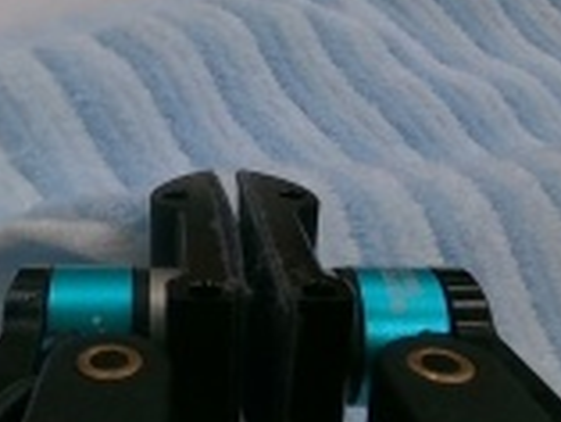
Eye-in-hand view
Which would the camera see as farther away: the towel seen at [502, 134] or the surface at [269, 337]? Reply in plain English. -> Between the towel seen at [502, 134] and the surface at [269, 337], the more distant from the lens is the towel seen at [502, 134].
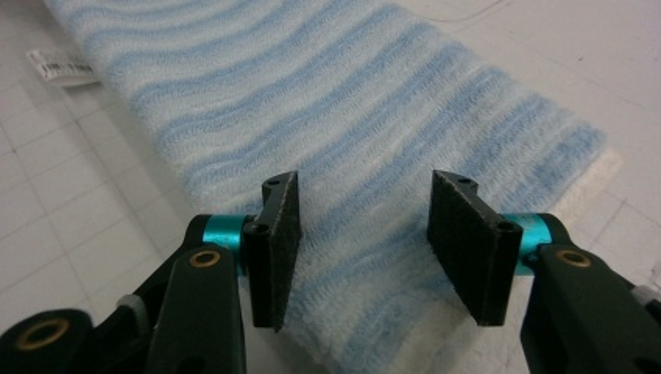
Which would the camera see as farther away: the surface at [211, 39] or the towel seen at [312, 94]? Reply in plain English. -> Between the surface at [211, 39] and the towel seen at [312, 94], the more distant from the lens is the surface at [211, 39].
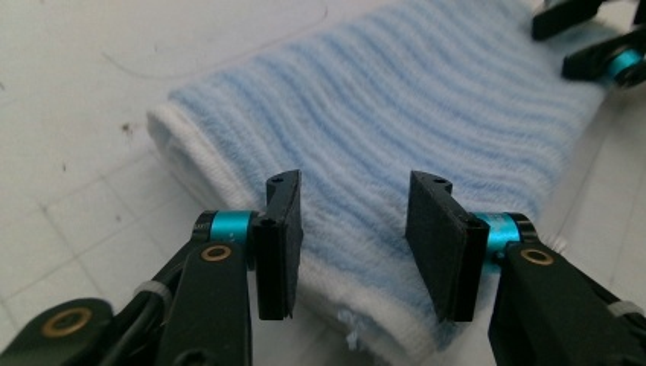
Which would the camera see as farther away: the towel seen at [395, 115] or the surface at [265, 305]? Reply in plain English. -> Between the towel seen at [395, 115] and the surface at [265, 305], the more distant from the lens is the towel seen at [395, 115].
